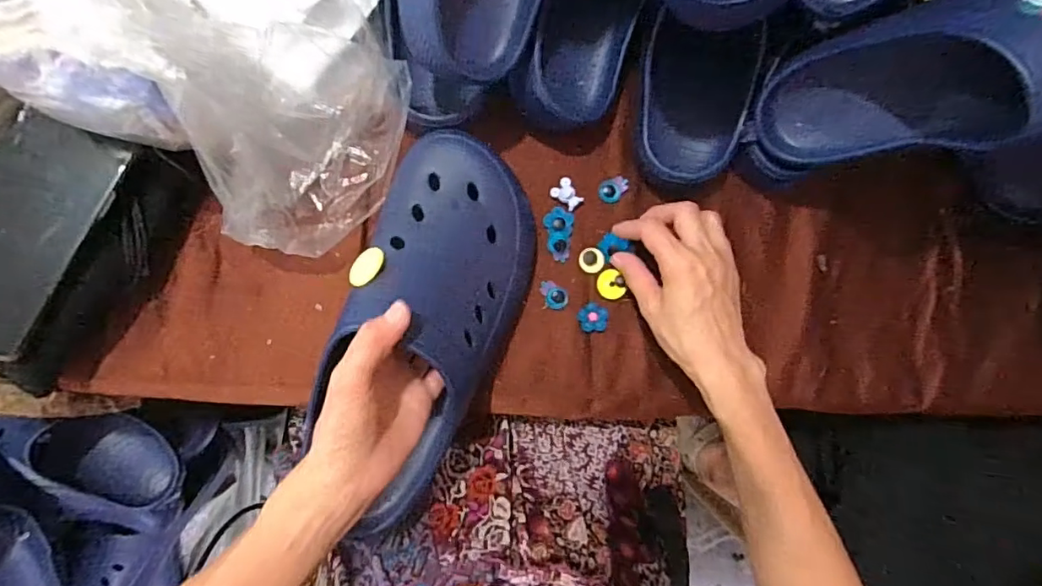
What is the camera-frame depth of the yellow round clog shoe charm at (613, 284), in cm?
45.4
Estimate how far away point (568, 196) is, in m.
0.454
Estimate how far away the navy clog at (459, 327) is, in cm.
39.3
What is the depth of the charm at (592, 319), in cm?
45.4
